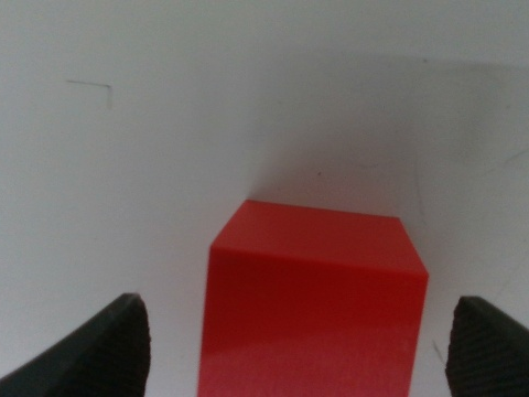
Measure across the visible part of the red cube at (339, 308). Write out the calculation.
Real span ≈ 4.7 cm
Opposite edges: (205, 296), (421, 316)
Span in the image = sqrt((421 - 205)^2 + (316 - 296)^2) = 217 px
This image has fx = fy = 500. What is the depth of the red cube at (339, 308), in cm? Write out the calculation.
Distance = focal length * real span / span in the image = 500 * 4.7 / 217 = 10.8 cm
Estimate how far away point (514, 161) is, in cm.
14.5
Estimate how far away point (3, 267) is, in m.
0.168
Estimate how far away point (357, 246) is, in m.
0.122
